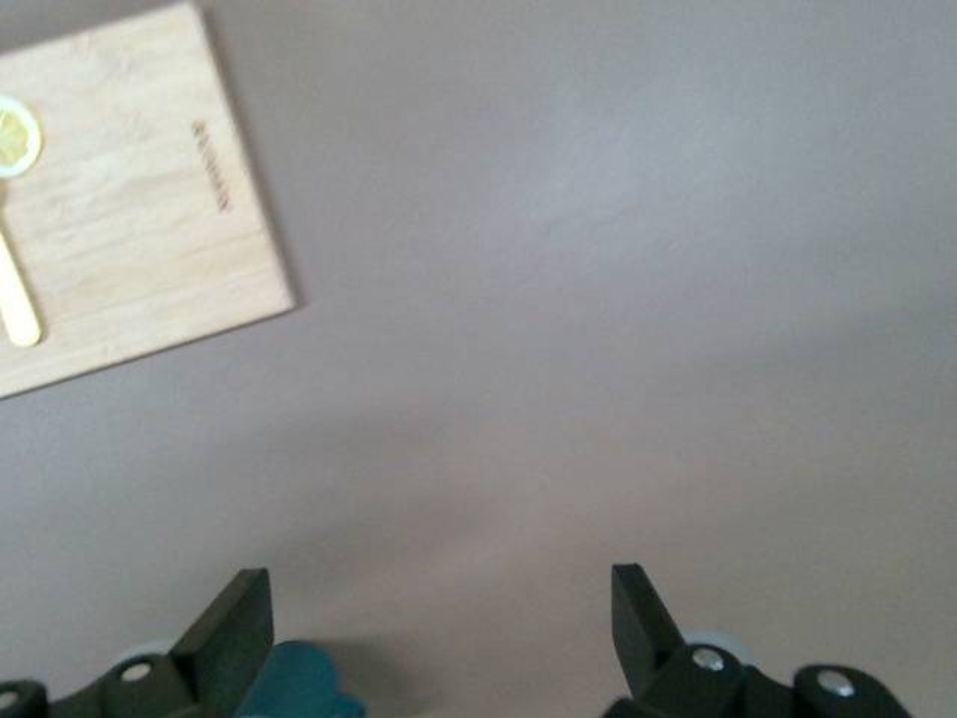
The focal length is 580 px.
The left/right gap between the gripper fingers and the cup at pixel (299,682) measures 13 centimetres to the left.
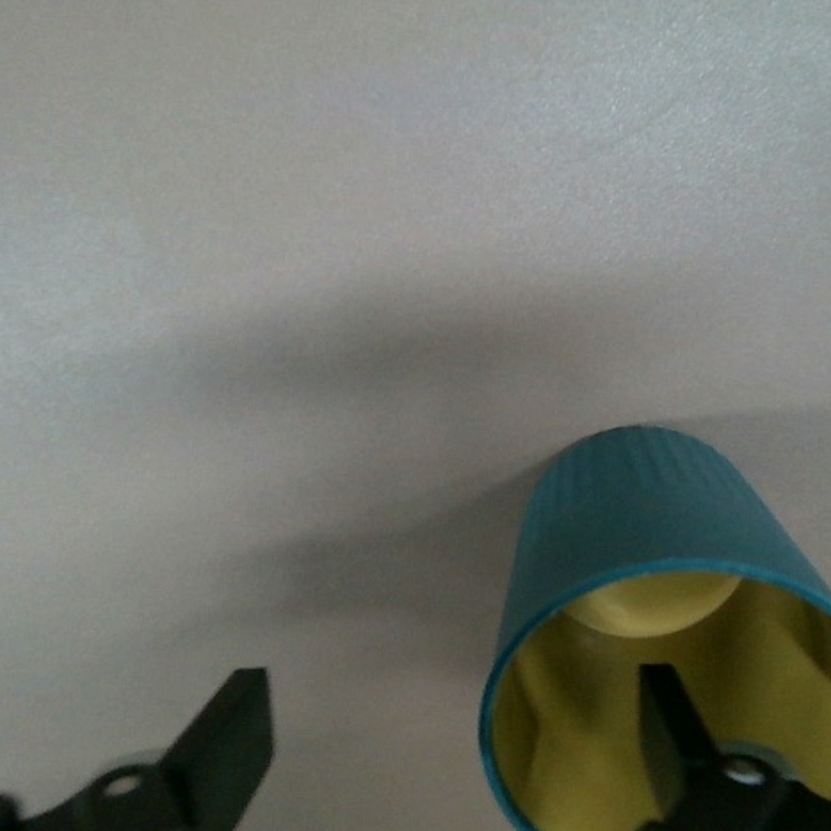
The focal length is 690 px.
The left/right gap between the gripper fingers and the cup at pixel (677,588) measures 7 centimetres to the right.
